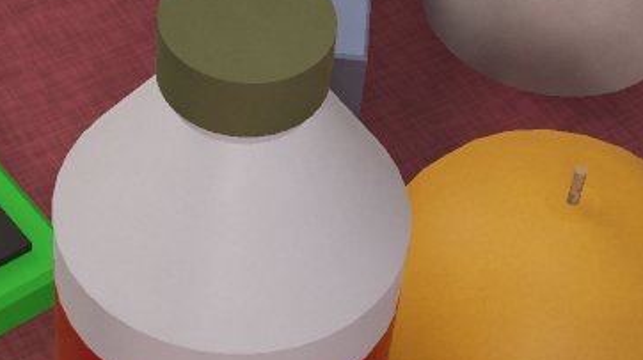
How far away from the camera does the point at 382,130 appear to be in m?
0.519

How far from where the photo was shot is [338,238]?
0.331m

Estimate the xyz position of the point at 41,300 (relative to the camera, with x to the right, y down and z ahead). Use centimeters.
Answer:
(-6.8, 3.0, 46.3)

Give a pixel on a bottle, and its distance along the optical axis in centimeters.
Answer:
(226, 279), 32.5 centimeters

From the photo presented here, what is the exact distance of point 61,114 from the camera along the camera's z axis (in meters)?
0.512

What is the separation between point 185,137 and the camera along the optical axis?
320mm

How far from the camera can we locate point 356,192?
0.334 metres

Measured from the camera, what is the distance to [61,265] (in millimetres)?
343

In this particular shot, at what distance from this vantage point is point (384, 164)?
35.0cm

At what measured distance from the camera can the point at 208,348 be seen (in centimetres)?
32.9
